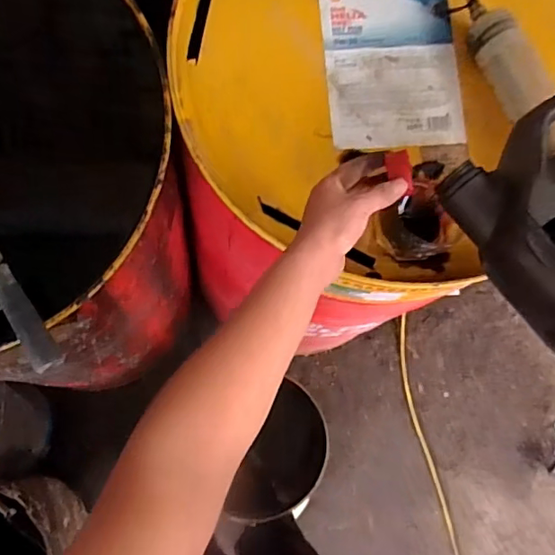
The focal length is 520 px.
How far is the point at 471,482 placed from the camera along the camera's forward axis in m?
1.384

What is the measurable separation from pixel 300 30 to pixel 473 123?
0.236 m

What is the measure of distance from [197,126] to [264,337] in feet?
1.106

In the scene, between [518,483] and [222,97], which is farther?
[518,483]

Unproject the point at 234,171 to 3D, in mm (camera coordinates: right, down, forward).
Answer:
(-55, -120, 633)

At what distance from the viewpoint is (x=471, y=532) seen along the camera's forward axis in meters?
1.355

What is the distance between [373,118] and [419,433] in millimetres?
991

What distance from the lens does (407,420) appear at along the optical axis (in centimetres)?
141.9

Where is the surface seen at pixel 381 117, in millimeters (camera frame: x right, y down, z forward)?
(117, -185, 664)

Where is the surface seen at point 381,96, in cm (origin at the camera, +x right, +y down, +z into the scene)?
(11.7, -21.0, 66.9)

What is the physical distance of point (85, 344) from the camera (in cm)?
72.5

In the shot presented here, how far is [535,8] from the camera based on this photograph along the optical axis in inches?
27.92

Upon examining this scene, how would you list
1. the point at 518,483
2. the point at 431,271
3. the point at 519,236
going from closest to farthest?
1. the point at 519,236
2. the point at 431,271
3. the point at 518,483

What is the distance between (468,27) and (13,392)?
1.034 m

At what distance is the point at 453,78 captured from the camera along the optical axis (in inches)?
26.95

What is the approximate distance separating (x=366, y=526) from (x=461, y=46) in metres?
1.146

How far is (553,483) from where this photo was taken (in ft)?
4.564

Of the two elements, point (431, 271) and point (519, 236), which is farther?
point (431, 271)

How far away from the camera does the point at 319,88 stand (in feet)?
2.185

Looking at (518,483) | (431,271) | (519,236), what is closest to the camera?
(519,236)

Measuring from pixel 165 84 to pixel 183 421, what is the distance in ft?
1.470

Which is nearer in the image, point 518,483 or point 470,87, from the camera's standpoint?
point 470,87

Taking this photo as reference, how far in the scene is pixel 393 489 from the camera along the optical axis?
138.4 cm
